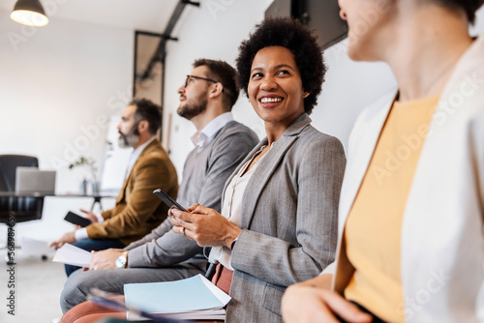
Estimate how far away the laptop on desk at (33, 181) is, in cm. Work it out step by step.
Edge pixels: (15, 180), (55, 180)
Physical size ~ 39.9 cm
Size in the image = 55 - 15 = 40 px
Focal length ~ 370 px
Distance = focal length * physical size / size in the image = 370 * 39.9 / 40 = 369.1 cm
